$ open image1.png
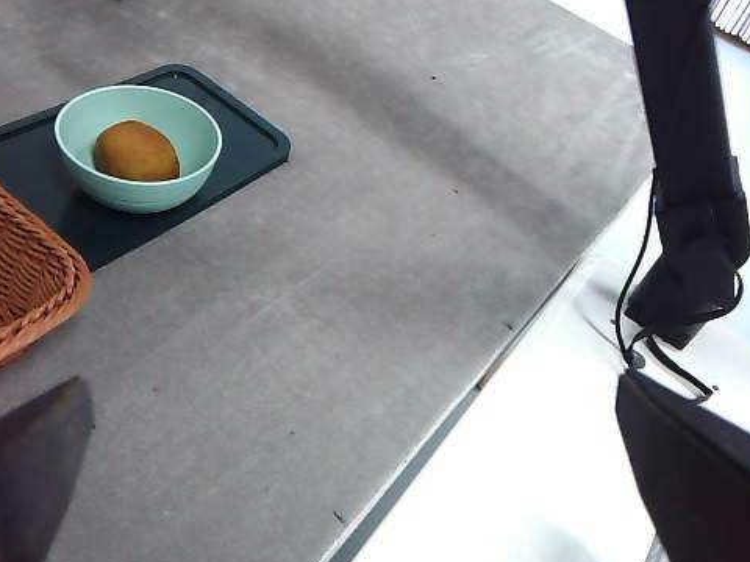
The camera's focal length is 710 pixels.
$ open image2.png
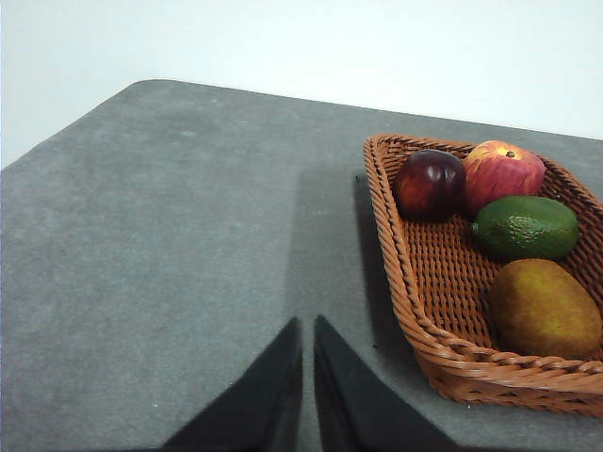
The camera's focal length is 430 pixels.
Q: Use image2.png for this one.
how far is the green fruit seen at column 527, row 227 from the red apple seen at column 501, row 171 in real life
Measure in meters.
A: 0.062 m.
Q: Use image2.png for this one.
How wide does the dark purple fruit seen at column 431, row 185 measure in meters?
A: 0.061 m.
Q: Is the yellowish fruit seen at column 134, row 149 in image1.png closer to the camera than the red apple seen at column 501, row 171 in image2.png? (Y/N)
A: N.
